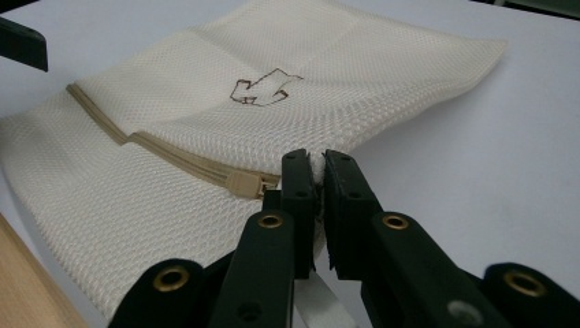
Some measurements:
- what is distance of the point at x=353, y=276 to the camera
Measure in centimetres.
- 8.0cm
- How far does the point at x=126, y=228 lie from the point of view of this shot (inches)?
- 6.1in
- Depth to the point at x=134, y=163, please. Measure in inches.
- 7.8in
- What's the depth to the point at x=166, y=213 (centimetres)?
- 16.0cm
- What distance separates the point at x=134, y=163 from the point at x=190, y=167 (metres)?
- 0.048m
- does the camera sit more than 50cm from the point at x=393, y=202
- no
